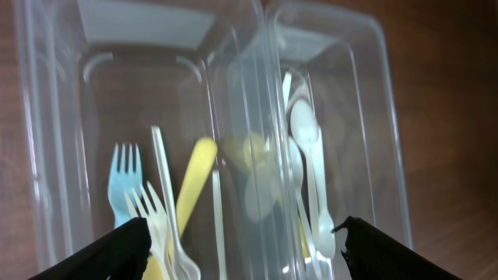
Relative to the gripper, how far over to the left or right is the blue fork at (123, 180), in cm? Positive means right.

-11

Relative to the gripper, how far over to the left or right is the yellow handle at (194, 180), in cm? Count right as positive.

-5

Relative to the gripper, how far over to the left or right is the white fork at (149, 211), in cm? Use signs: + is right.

-9

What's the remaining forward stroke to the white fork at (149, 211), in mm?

99

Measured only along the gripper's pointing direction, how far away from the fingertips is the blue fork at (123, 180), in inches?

4

